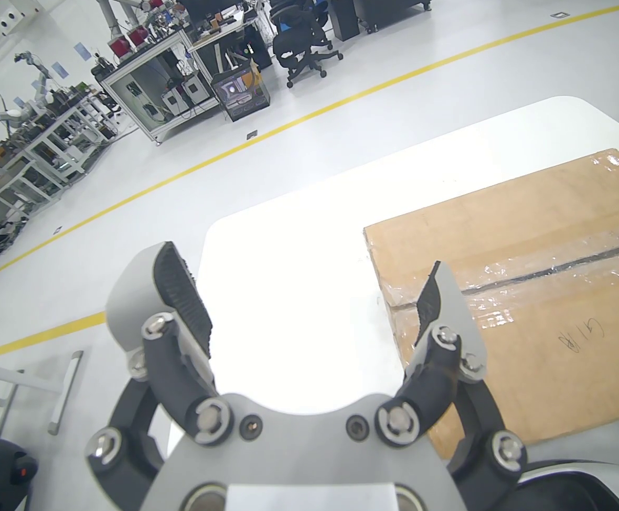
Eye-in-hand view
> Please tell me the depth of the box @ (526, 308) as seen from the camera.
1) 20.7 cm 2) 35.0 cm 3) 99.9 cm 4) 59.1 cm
1
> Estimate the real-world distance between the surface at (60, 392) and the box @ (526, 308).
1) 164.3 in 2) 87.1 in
2
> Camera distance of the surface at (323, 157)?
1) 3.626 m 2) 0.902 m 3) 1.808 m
3
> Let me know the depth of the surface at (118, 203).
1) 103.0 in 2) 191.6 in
1
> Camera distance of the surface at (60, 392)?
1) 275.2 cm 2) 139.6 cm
2
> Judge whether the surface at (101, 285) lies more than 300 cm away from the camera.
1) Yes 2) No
2
